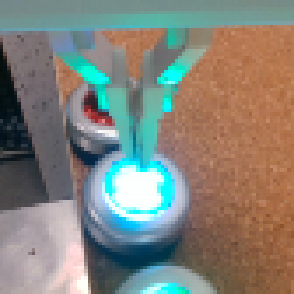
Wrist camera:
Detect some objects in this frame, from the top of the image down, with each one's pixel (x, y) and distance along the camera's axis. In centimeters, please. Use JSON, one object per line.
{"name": "round silver push light", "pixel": [92, 127], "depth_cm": 25.7}
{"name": "round silver push light", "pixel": [127, 208], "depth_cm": 21.6}

